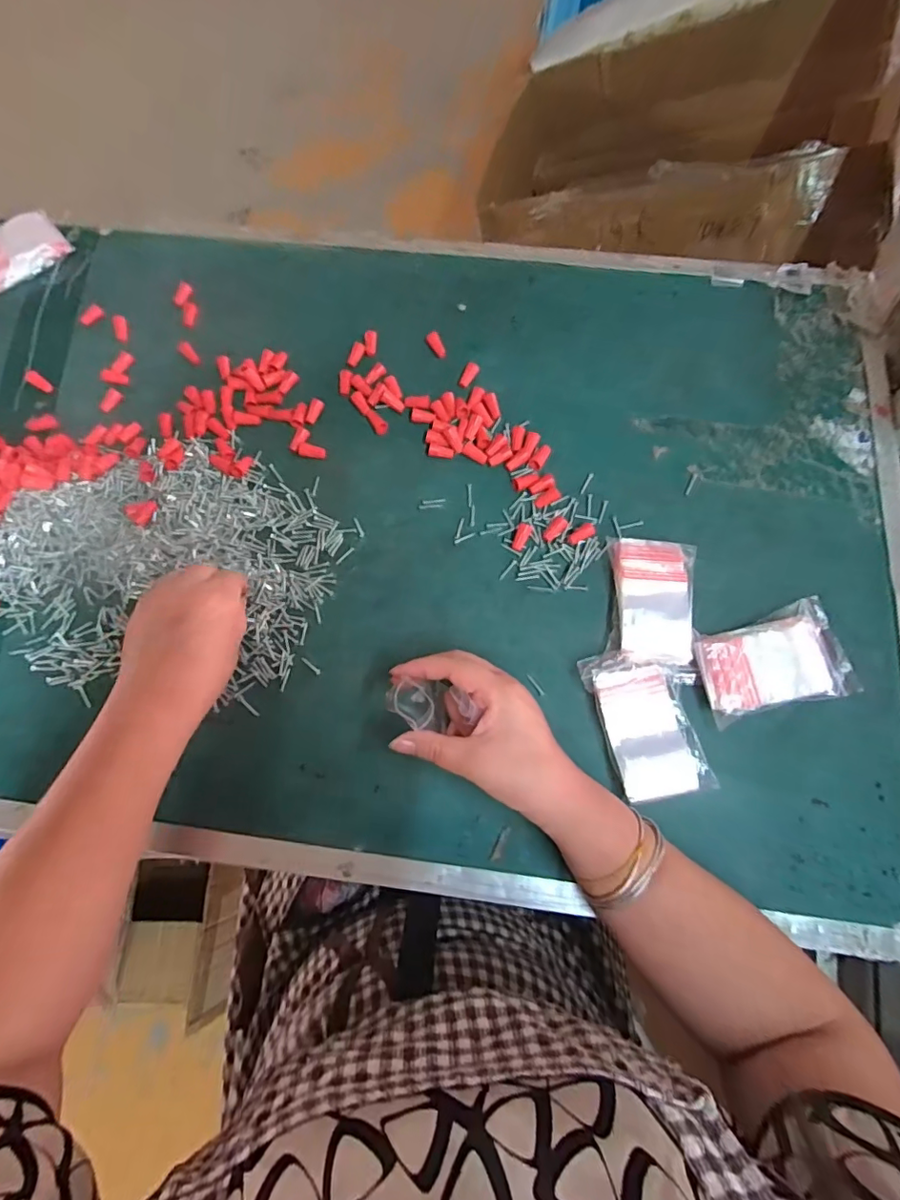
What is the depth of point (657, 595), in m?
0.407
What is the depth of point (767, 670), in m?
0.391
